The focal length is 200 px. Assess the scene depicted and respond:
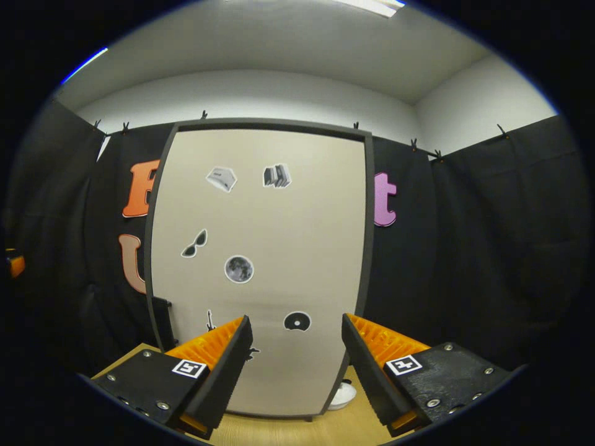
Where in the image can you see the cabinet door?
[258,266]

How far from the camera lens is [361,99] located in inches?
51.95

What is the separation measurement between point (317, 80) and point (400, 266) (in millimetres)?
1681

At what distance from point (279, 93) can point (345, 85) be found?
638 millimetres

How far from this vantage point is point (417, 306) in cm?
85.6

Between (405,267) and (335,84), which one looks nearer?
(405,267)

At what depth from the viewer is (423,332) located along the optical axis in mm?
809

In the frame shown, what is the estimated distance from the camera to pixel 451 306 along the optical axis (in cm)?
74.3

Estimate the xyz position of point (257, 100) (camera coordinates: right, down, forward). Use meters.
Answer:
(-0.280, -0.996, 1.136)

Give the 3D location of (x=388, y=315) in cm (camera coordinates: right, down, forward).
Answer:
(45.2, 51.6, 80.2)

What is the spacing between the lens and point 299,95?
120.3 centimetres

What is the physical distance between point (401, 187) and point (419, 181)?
173mm

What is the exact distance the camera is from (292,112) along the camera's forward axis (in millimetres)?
1185

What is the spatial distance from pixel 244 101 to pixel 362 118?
2.988 feet

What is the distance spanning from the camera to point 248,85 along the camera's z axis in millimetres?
1126

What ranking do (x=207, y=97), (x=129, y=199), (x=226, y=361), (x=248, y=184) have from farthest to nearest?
(x=207, y=97), (x=129, y=199), (x=248, y=184), (x=226, y=361)

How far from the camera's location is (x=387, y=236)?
0.832 meters

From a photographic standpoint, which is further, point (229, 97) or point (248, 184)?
point (229, 97)
